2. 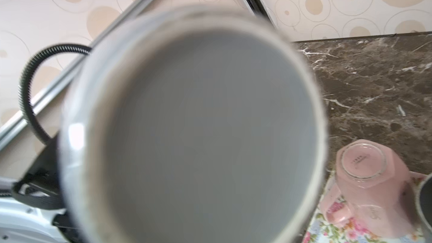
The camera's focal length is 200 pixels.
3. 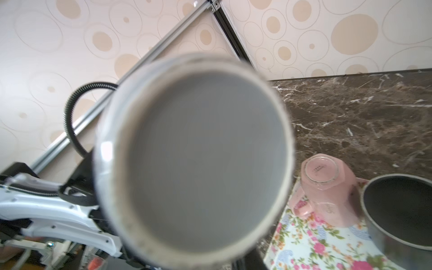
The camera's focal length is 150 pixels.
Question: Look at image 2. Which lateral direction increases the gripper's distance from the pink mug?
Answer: left

